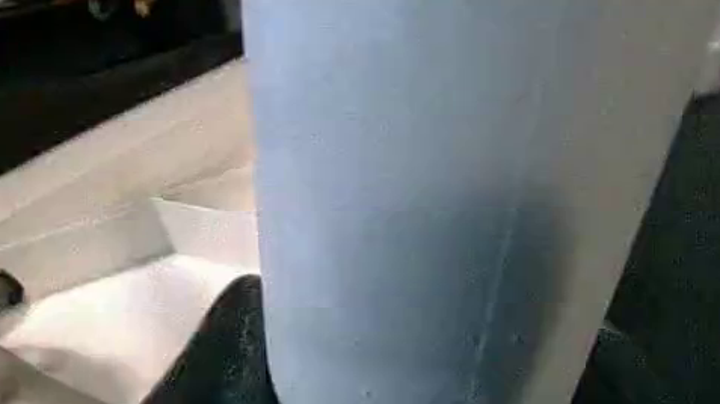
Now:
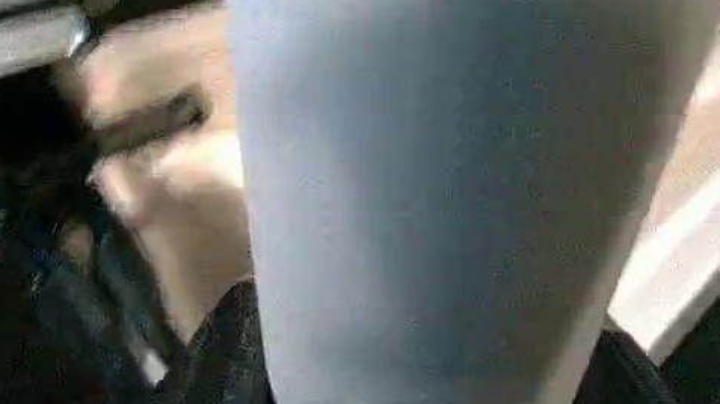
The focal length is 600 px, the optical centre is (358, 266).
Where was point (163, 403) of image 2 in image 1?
on the gripper
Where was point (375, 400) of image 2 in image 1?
moved
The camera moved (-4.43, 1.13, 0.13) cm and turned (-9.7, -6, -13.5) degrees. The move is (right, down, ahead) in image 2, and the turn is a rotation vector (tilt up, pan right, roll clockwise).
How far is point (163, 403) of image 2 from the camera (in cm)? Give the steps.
Match in image 1: it moves with the camera, so can't triangulate
Estimated depth ≈ 6.3 cm
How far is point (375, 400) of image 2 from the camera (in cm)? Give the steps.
Match in image 1: it moved, so can't triangulate
Estimated depth ≈ 6.1 cm
